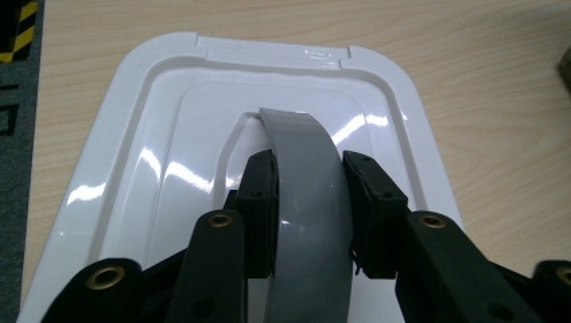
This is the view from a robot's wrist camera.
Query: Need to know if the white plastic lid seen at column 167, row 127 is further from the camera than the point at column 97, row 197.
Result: yes
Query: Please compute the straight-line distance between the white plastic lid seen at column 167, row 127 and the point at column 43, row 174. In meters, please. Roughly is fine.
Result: 0.07 meters
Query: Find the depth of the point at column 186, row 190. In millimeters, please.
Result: 125 millimeters
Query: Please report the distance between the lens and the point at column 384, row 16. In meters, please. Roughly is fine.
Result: 0.25 meters
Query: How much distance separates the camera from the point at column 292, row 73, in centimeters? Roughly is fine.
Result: 17 centimeters
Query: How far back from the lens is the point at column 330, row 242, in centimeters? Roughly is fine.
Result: 8 centimeters
